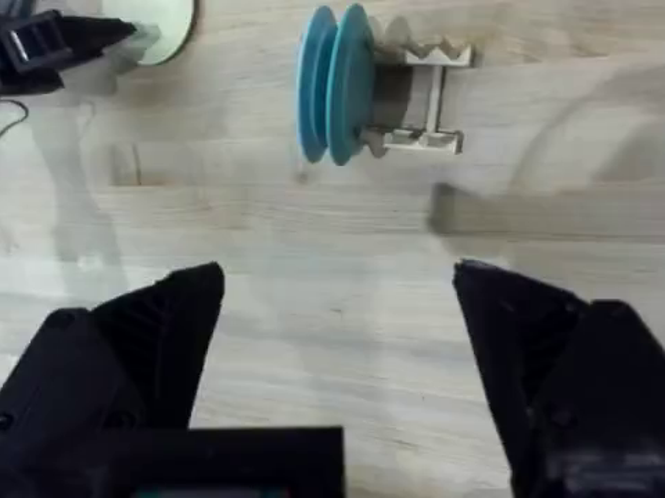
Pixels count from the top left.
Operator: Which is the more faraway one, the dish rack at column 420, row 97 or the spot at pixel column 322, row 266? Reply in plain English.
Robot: Between the dish rack at column 420, row 97 and the spot at pixel column 322, row 266, the object deeper in the scene is the spot at pixel column 322, row 266.
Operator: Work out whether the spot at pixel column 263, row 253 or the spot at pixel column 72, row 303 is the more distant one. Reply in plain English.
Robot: Comparing the spot at pixel column 263, row 253 with the spot at pixel column 72, row 303, the object at greater depth is the spot at pixel column 72, row 303.
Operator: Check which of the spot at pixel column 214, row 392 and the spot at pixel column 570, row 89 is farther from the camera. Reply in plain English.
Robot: Of the spot at pixel column 214, row 392 and the spot at pixel column 570, row 89, the camera is farther from the spot at pixel column 214, row 392.
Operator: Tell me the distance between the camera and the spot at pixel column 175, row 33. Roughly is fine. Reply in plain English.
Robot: From where the picture was taken, the spot at pixel column 175, row 33 is about 497 mm away.
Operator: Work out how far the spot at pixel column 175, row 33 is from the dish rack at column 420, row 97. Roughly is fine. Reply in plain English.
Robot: From the spot at pixel column 175, row 33 to the dish rack at column 420, row 97 it is 256 mm.
